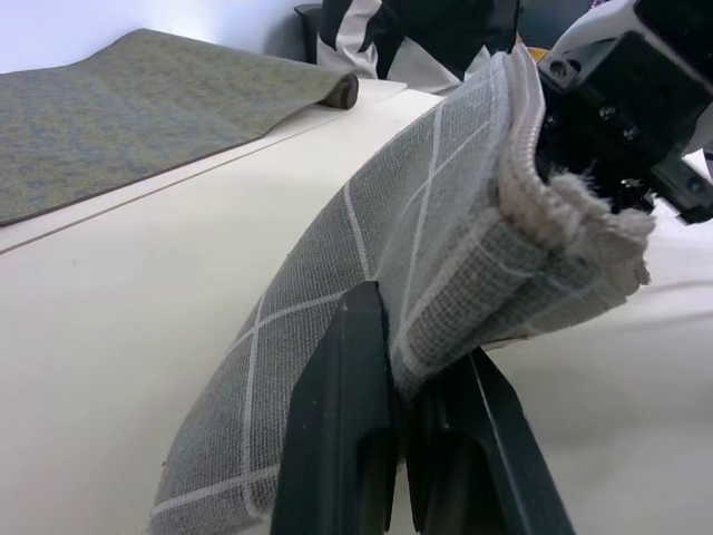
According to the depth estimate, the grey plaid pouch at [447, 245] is 6.0cm from the camera.
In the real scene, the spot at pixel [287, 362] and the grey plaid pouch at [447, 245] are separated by 5.2cm, point to point.
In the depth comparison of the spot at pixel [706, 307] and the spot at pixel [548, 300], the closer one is the spot at pixel [548, 300].
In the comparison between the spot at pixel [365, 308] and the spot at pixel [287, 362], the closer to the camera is the spot at pixel [365, 308].
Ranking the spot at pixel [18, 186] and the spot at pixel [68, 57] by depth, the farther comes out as the spot at pixel [68, 57].
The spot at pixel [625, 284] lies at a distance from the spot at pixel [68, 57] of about 62.4cm.
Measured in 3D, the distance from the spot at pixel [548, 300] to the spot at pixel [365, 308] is 2.8cm.
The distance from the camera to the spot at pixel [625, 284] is 6.5cm.
